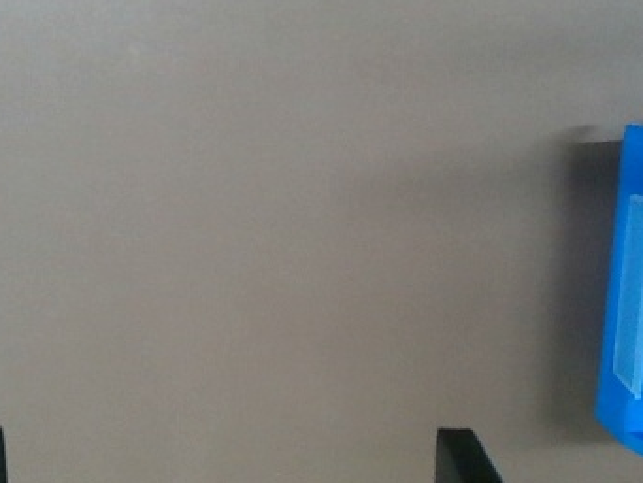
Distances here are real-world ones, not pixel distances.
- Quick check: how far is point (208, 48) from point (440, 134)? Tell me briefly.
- roughly 19.0 cm
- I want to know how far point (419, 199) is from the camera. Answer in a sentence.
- Its depth is about 58.5 cm.
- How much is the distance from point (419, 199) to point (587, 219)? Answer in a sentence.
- I'd say 13.3 cm.
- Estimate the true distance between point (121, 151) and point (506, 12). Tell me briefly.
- Looks like 31.1 cm.
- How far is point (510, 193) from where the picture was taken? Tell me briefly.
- 58.4 cm from the camera.
